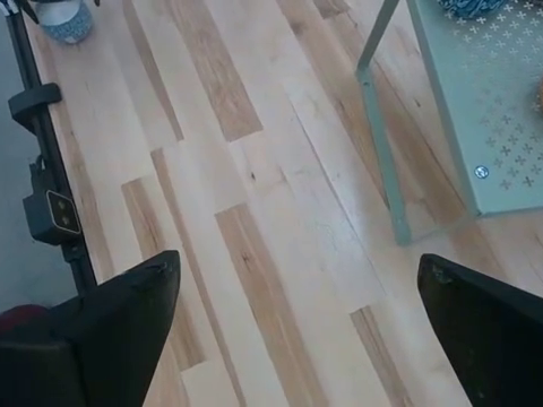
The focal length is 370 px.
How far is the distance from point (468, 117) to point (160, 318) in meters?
0.257

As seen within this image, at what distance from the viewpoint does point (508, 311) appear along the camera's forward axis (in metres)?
0.072

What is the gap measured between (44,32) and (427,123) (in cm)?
49.8

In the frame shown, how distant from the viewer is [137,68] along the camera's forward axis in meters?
0.453

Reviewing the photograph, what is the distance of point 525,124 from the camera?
260 mm

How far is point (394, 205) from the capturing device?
39.8 centimetres

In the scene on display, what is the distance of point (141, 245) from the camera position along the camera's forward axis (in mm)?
390

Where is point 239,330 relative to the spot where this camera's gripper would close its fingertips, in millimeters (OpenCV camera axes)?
(-42, 109, 256)

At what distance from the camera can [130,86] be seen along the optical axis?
44.6 centimetres

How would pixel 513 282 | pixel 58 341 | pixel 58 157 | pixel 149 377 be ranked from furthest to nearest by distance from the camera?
pixel 58 157
pixel 513 282
pixel 149 377
pixel 58 341

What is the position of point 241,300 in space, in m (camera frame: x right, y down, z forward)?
(-0.031, 0.099, 0.374)

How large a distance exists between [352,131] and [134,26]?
31.4 centimetres

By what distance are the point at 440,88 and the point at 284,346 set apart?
0.269 metres

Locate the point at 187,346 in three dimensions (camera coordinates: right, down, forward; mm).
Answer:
(-84, 143, 362)

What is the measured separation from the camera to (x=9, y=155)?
132.2 centimetres

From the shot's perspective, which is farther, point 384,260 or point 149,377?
point 384,260

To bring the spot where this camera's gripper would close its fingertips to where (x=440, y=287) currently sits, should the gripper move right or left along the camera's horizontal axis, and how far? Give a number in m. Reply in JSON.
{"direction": "right", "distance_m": 0.034}

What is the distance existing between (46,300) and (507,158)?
133.2 cm

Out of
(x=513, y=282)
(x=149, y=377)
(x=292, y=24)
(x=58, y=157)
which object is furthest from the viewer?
(x=292, y=24)

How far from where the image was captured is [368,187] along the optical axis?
0.406 meters

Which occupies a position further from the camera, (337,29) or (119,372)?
(337,29)

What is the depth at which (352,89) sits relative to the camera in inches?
17.31

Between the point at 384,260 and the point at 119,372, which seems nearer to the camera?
the point at 119,372

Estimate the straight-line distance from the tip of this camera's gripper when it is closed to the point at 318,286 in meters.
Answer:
0.278

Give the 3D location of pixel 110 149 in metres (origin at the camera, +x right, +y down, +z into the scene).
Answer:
(-0.188, -0.063, 0.422)

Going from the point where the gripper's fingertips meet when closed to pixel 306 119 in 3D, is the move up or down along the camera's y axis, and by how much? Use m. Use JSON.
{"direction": "up", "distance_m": 0.118}

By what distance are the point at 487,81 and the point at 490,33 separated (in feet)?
0.145
